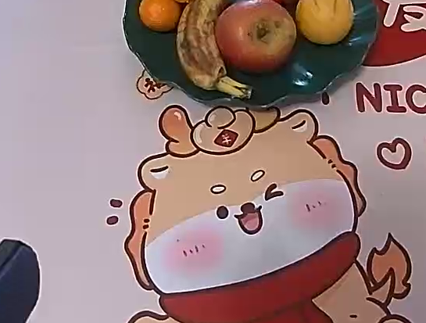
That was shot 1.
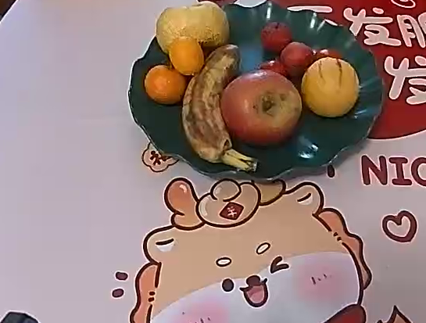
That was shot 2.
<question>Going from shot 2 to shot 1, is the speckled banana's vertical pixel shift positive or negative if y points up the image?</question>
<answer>positive</answer>
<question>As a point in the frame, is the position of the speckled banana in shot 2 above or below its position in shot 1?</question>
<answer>below</answer>
